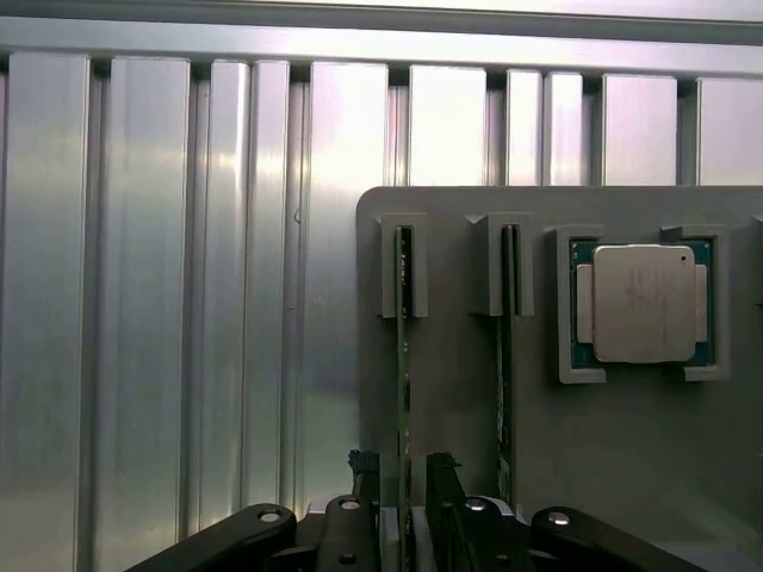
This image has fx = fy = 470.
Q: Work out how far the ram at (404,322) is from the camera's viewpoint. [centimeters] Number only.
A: 16.5
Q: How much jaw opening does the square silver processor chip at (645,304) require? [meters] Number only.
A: 0.038
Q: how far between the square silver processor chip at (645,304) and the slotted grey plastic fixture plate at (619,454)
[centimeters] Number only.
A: 6.1
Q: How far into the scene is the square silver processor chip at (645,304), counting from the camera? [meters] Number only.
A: 0.169
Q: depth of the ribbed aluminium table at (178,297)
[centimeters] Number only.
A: 18.4
